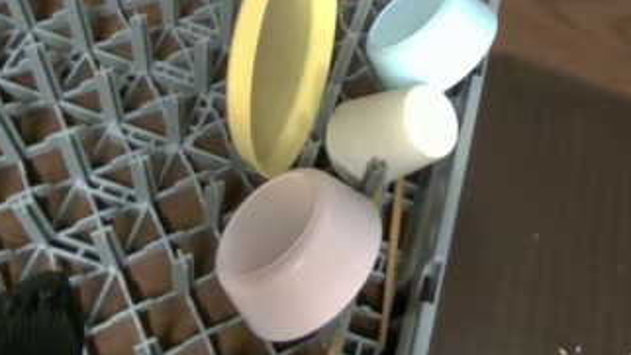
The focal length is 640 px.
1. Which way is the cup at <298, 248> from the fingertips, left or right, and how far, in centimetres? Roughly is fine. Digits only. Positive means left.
4
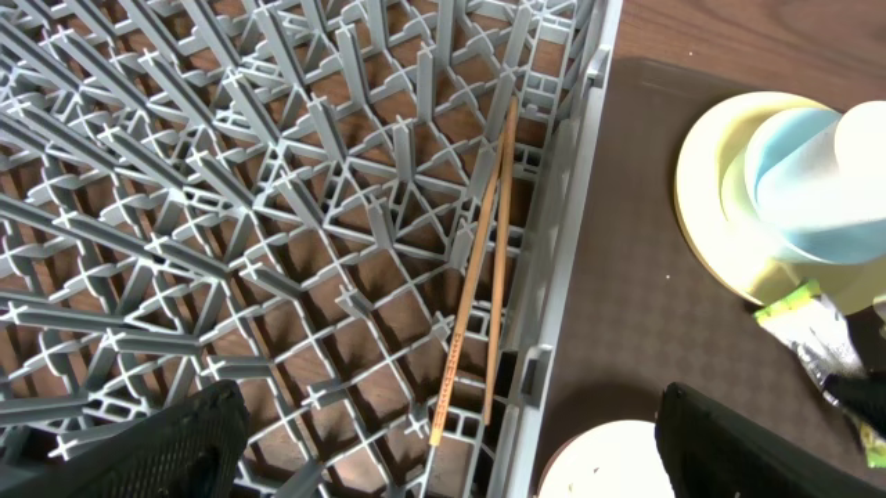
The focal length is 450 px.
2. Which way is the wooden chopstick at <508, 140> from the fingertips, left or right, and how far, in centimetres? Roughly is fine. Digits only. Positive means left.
-5
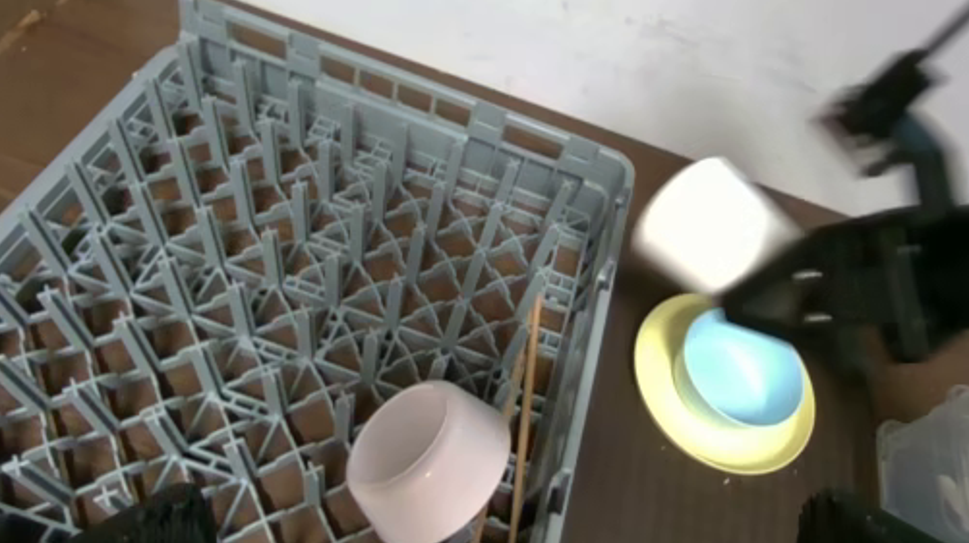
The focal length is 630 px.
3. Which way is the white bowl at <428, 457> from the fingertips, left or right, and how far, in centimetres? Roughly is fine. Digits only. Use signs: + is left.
4
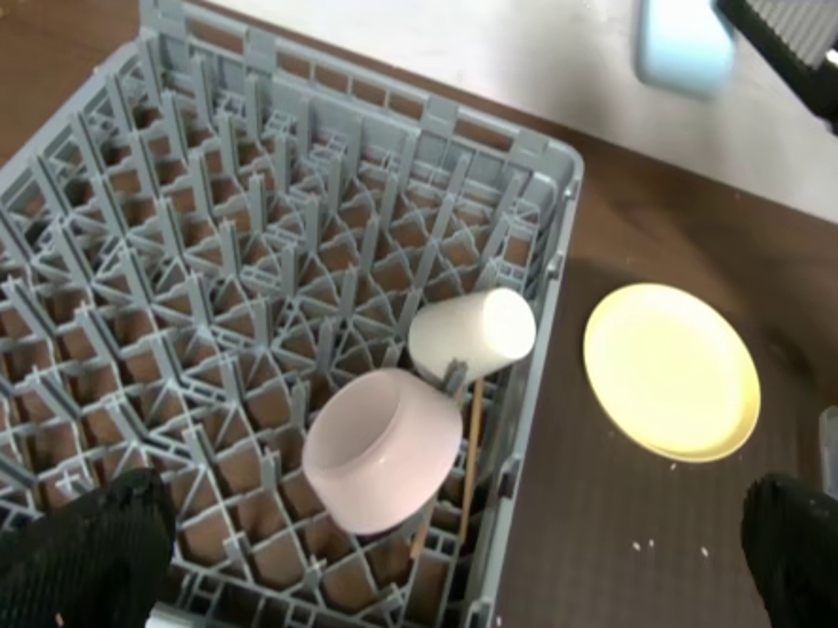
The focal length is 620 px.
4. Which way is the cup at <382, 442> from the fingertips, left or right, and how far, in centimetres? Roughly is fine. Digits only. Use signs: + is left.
4
